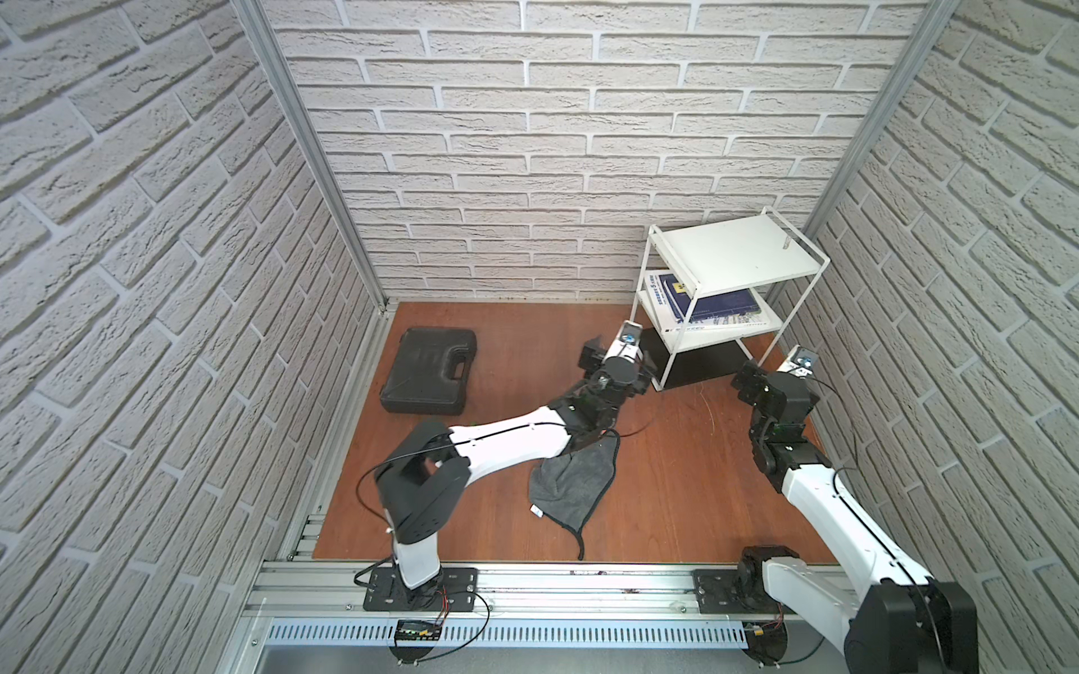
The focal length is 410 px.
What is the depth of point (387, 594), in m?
0.748
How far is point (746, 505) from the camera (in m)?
0.857
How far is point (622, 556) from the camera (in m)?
0.799
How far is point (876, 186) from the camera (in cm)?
86.1
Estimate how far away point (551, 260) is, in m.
1.148
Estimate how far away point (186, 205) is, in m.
0.594
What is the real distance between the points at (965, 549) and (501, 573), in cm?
79.0
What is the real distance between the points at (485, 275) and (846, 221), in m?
0.920
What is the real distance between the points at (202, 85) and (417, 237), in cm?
51.7
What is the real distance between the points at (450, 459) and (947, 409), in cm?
82.3
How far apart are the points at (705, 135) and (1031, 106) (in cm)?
47.9
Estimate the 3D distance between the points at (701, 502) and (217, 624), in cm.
90.3
